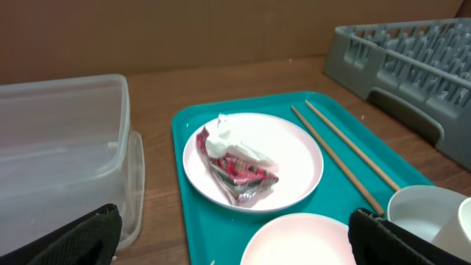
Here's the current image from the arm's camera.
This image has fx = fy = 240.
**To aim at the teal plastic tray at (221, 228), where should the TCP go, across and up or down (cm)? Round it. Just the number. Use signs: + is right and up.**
[-1, -13]

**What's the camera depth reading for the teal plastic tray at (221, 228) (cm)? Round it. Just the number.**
26

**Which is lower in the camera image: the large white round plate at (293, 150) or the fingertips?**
the fingertips

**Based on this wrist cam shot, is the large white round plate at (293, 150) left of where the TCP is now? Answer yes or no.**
no

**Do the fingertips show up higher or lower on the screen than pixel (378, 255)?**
higher

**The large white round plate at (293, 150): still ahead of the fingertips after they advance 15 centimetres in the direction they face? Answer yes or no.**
yes

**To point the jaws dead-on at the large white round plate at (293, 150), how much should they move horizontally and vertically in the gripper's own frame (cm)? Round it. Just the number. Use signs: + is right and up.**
[8, -10]

